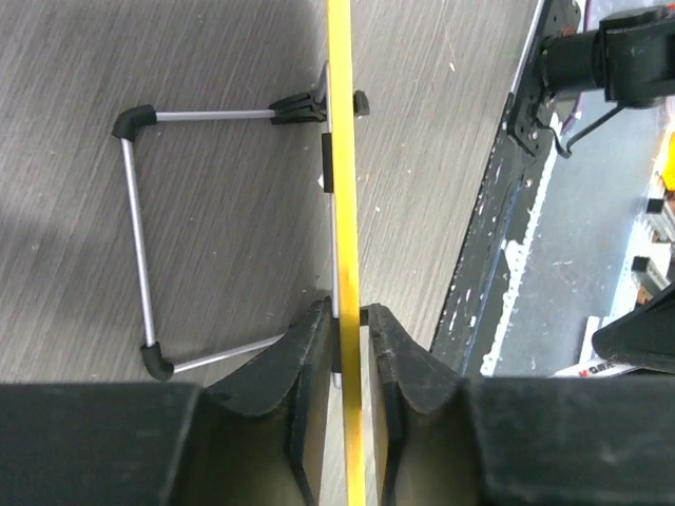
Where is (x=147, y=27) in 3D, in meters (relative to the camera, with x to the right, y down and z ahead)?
(-0.104, -0.123, 0.252)

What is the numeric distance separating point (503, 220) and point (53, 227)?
0.431 meters

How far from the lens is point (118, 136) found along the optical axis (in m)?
0.247

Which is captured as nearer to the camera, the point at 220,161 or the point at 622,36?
the point at 220,161

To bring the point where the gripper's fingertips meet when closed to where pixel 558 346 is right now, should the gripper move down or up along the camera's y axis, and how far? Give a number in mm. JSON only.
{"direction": "down", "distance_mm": 116}

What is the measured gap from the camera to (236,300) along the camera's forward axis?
308 mm

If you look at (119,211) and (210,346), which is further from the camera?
(210,346)

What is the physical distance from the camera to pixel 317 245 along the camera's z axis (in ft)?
1.136

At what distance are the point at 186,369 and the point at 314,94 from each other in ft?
0.625

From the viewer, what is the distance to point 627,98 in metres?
0.435

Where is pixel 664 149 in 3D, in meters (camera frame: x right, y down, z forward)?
(0.627, -0.199, 0.841)

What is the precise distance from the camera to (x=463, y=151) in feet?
1.465

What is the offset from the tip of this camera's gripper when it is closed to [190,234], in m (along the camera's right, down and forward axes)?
(-0.093, -0.030, 0.133)

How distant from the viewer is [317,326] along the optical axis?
0.129 meters

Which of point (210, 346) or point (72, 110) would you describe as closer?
point (72, 110)

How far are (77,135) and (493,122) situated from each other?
0.386m

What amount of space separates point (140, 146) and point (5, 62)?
67 mm

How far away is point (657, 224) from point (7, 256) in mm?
981

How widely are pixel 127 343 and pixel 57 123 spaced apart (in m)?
0.123

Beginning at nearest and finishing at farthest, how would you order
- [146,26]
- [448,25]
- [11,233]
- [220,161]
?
[11,233], [146,26], [220,161], [448,25]

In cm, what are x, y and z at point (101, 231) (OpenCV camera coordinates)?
(-12.8, -1.2, 25.1)

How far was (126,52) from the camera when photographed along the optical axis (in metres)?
0.247

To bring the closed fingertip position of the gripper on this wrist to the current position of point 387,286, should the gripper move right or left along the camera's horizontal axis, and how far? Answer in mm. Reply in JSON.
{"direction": "right", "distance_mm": 41}

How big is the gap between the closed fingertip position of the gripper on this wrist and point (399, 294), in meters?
0.269

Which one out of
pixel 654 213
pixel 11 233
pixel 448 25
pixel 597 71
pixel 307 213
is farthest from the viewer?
pixel 654 213

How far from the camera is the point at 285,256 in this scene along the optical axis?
12.95 inches

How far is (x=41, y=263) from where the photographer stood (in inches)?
9.28
